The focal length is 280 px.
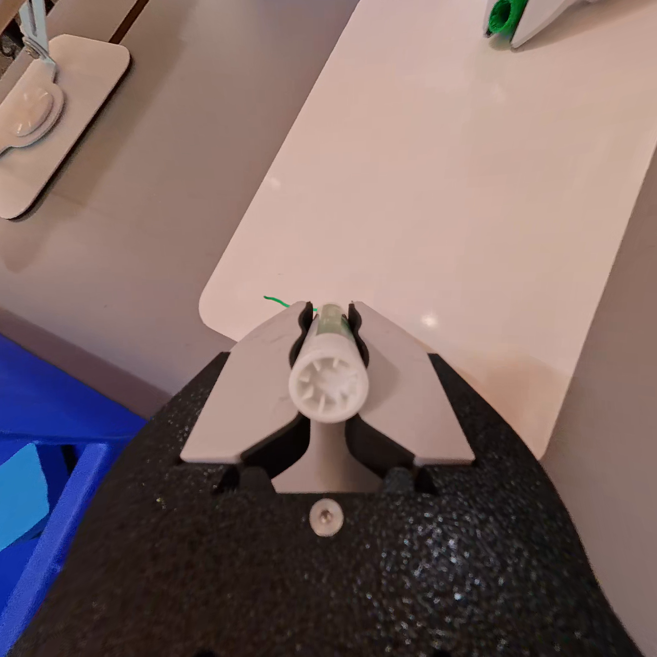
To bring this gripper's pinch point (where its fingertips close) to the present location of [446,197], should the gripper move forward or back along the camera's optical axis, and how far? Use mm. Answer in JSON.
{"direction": "forward", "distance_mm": 37}

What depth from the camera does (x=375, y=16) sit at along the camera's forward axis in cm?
23.1

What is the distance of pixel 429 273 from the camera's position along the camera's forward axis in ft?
0.563

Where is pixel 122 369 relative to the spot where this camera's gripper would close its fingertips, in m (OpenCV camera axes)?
(-0.158, 0.042, 0.068)

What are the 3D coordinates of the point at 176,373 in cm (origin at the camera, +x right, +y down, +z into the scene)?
(-11.0, 3.2, 19.9)

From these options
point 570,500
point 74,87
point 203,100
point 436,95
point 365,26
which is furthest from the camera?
point 74,87

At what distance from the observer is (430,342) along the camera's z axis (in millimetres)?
162

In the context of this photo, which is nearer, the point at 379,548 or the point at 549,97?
the point at 379,548

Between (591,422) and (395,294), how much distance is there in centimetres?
11.7

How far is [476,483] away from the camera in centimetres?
5.8

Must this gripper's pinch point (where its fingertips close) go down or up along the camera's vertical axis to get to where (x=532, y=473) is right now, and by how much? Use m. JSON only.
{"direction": "down", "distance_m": 0.042}

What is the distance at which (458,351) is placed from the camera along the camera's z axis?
0.517 ft

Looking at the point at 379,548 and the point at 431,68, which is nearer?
the point at 379,548

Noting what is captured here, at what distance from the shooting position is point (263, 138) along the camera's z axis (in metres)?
0.231

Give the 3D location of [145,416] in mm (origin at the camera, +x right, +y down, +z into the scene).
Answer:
(-131, 63, 197)

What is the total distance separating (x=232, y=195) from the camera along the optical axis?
8.85 inches

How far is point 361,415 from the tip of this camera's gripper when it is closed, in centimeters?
8.0

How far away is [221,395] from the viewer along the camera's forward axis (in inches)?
3.07

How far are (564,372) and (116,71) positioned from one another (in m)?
0.487

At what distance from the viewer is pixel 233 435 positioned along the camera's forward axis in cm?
6.7

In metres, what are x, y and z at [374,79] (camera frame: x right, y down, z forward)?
(0.036, -0.195, 0.216)

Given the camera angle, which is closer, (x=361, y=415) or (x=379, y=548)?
(x=379, y=548)

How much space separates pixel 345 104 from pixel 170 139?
16.7 centimetres

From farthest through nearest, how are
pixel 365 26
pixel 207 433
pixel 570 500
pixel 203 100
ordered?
pixel 203 100
pixel 365 26
pixel 570 500
pixel 207 433

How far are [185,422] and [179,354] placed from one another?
0.151 m

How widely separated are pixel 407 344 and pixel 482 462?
44 millimetres
